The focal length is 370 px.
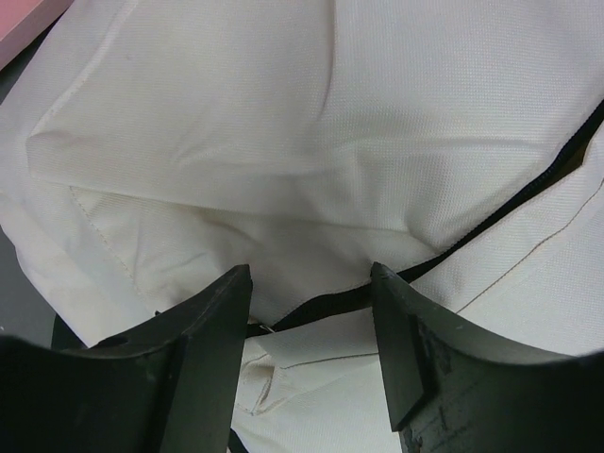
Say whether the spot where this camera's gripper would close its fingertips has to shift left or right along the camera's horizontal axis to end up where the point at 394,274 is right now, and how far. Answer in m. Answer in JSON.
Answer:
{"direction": "right", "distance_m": 0.030}

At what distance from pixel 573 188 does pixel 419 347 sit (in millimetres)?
89

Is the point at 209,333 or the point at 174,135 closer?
the point at 209,333

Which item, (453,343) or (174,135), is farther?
(174,135)

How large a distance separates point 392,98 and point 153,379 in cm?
11.0

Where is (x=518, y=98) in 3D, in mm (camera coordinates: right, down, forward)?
(72, -44, 124)

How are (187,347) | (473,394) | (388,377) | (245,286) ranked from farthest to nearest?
(245,286), (388,377), (187,347), (473,394)

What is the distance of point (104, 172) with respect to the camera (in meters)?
0.159

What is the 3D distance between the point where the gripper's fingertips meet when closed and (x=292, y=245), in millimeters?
14

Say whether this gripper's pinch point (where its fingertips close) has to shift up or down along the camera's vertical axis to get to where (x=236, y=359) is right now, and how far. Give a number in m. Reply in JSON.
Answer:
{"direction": "down", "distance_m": 0.025}

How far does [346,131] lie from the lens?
132 mm

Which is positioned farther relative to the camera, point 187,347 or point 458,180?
point 458,180

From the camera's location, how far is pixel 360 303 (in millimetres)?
138

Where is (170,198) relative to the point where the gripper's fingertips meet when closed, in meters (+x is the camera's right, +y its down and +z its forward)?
(-0.057, -0.031, 0.003)

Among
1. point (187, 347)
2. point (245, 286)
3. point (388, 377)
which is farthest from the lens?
point (245, 286)

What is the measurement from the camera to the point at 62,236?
19.1cm

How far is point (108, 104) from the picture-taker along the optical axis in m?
0.164

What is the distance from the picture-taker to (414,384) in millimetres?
85

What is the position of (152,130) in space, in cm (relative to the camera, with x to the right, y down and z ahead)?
(-6.6, -4.1, 15.6)

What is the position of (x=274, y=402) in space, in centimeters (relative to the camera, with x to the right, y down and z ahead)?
(-1.4, 7.5, 15.7)

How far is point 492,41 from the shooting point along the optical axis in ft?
0.406

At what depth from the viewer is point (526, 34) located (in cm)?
12.4

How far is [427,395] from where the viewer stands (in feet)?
0.250

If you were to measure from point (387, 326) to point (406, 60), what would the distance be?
0.088 metres

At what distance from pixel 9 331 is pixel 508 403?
0.330 m

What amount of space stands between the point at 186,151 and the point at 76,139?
0.196 feet

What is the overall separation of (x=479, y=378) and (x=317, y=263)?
92 mm
